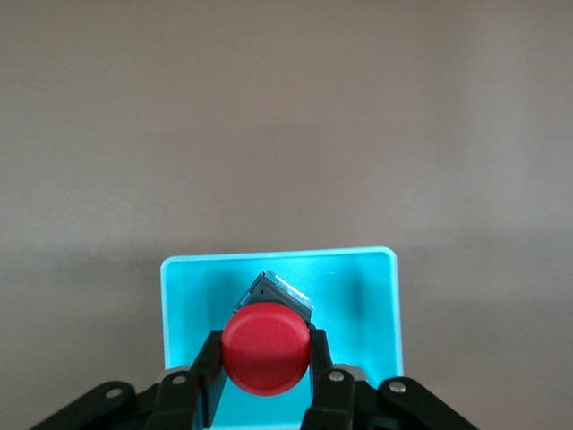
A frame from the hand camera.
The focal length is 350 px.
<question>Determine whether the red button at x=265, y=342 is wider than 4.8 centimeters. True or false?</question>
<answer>False</answer>
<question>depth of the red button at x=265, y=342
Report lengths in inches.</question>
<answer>5.5</answer>
